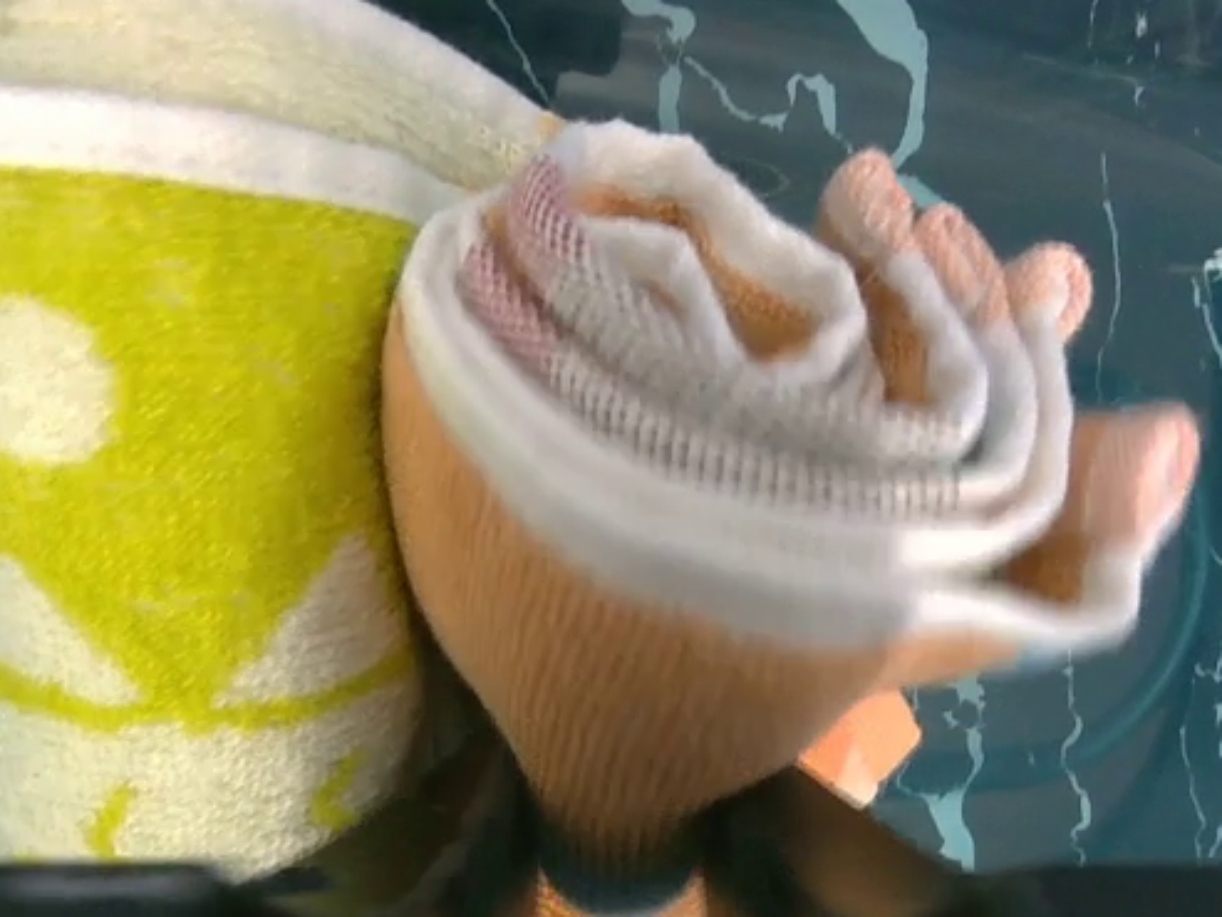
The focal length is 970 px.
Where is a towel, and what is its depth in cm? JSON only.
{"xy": [732, 474], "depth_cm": 9.2}
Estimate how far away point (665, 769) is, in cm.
10.1
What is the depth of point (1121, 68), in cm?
20.0
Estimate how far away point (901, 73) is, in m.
0.18
